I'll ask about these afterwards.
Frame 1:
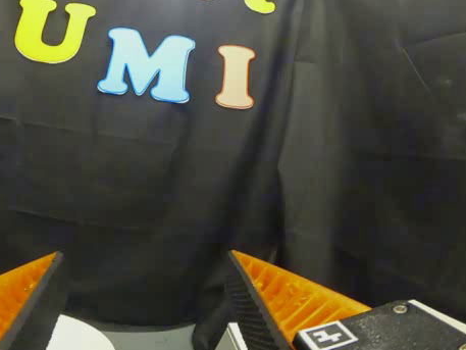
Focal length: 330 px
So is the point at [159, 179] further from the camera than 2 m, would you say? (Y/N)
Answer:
N
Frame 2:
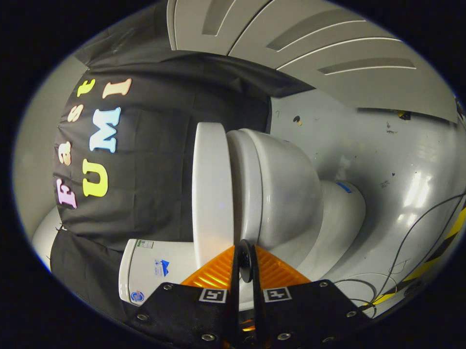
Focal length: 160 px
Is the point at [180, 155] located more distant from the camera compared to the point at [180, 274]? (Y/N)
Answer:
Y
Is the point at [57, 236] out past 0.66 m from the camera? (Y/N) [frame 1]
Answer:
Y
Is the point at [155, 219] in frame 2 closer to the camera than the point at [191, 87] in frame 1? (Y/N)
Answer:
Y
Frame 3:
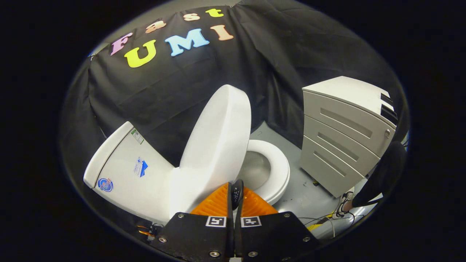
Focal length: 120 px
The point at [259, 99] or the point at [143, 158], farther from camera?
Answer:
the point at [259, 99]
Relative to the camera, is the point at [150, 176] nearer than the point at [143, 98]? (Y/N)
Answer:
Y
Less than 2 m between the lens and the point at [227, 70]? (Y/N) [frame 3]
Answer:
Y
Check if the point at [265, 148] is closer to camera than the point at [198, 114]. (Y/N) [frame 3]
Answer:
Y
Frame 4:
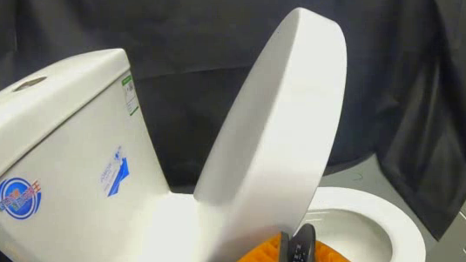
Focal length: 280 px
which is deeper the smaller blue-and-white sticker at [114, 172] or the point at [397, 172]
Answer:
the point at [397, 172]
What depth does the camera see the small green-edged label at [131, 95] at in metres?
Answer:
0.46 m
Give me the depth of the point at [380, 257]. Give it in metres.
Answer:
0.41 m
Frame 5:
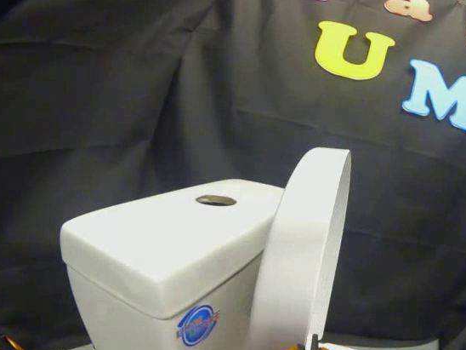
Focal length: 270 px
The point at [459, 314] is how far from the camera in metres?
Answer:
0.84 m
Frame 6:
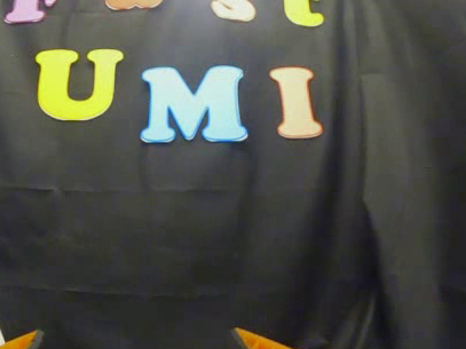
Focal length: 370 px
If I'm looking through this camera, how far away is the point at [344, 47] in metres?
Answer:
1.40 m
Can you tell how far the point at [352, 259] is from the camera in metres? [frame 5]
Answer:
1.01 m
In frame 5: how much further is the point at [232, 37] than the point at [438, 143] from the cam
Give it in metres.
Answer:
0.19 m
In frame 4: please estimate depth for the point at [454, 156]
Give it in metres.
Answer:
0.97 m
